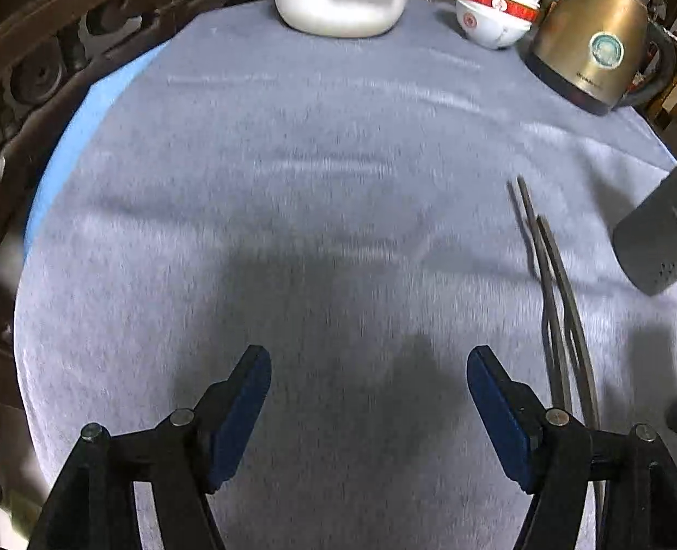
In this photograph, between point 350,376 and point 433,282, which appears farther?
point 433,282

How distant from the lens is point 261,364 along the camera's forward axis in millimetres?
105

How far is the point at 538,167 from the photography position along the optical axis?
237 mm

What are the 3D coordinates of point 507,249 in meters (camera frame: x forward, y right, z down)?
(0.191, 0.106, -0.016)

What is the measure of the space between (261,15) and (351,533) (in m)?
0.508

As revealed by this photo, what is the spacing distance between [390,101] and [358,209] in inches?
5.01

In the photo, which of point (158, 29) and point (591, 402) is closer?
point (591, 402)

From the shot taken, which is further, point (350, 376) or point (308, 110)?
point (308, 110)

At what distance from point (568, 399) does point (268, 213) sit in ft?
0.665

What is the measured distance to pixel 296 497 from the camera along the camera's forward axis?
121mm

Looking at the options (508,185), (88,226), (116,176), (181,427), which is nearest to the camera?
(181,427)

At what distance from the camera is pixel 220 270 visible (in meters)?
0.166

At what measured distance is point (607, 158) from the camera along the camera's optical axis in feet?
0.896

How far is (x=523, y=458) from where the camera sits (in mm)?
63

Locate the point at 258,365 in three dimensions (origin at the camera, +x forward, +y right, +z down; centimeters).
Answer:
(10.2, -2.6, 2.9)

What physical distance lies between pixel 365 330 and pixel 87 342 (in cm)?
14.8

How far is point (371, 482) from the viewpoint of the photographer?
0.127 m

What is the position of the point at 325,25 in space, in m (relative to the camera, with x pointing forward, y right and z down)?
(0.290, -0.020, -0.270)

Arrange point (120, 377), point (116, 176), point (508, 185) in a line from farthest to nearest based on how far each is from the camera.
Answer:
point (508, 185)
point (116, 176)
point (120, 377)

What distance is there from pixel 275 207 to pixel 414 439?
142 mm

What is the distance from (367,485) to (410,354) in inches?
2.61

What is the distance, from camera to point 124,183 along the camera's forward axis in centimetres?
18.5

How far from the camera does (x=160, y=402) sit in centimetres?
13.2
